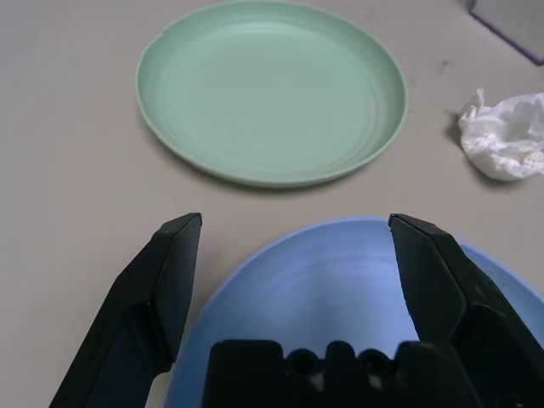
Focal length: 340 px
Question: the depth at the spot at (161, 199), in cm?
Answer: 21.6 cm

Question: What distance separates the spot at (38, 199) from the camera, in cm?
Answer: 21.1 cm

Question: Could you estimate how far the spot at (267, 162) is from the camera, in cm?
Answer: 22.6 cm

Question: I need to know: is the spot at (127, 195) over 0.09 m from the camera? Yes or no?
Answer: yes

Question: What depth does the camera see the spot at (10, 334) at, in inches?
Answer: 6.7 in

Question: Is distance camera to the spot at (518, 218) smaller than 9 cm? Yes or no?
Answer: no

